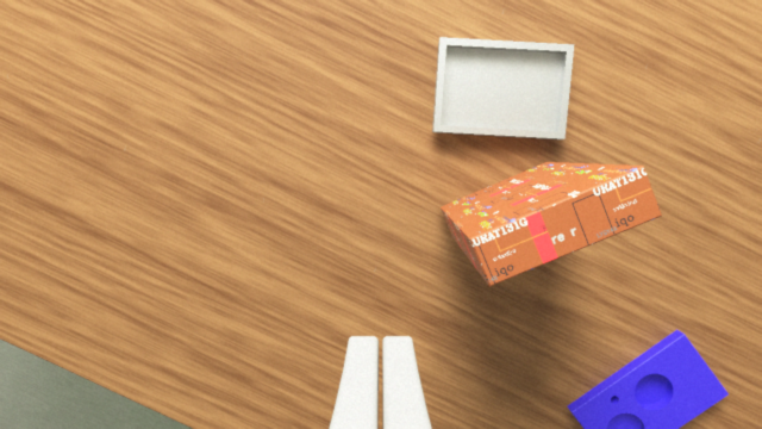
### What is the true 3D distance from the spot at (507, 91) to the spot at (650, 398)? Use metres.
0.27 meters

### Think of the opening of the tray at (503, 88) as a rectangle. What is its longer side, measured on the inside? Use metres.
0.09 meters

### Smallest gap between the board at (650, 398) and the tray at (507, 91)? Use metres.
0.18 meters

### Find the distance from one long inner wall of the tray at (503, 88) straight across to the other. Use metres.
0.06 meters

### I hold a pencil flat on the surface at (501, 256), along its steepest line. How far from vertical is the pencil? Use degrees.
90 deg

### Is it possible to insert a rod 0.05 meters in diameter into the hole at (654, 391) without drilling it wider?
no

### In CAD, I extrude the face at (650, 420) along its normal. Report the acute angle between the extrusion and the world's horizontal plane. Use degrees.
89 deg

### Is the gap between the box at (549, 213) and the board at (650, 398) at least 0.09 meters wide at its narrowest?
yes

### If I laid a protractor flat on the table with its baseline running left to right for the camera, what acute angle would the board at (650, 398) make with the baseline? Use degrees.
38 deg

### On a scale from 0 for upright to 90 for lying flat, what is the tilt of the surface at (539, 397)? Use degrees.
90 deg

